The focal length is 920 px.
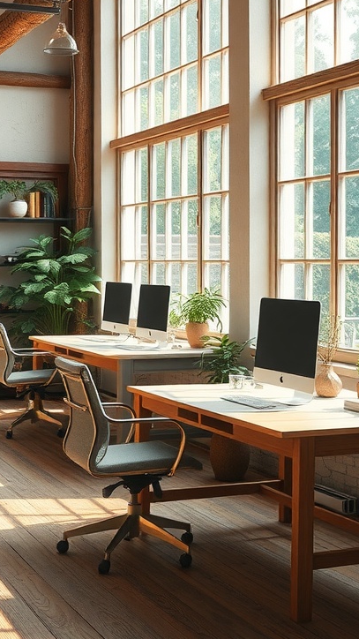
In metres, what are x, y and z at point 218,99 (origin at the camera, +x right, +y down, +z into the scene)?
(0.30, -1.67, 6.91)

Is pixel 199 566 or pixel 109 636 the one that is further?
pixel 199 566

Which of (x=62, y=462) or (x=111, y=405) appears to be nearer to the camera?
(x=111, y=405)

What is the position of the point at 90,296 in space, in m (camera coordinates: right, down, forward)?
(-0.89, -0.22, 9.09)

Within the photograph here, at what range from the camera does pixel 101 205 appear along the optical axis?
8.93 m

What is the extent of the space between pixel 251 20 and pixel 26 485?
3.30 meters

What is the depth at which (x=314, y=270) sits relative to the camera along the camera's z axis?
5.59 metres

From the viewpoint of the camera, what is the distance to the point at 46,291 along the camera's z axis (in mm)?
8912

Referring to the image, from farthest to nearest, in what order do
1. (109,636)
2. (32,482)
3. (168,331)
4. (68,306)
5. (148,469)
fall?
(68,306)
(168,331)
(32,482)
(148,469)
(109,636)

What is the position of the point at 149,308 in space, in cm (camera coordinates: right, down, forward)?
(-22, -8, 669)

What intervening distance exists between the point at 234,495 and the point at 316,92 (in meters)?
2.42

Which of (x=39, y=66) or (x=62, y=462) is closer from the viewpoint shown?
(x=62, y=462)

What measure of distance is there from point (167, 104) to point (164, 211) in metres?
0.91

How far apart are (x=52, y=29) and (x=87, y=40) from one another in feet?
1.71

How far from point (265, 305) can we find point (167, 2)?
4200 mm

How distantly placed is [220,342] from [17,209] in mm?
3474

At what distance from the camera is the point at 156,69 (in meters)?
8.06

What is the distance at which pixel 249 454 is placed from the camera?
5.82 metres

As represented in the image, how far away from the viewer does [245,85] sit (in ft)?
19.6

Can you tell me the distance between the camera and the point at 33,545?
14.7 ft

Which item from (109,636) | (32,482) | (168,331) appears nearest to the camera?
(109,636)

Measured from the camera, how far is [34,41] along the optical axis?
369 inches

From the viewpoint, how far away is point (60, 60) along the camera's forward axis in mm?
9413
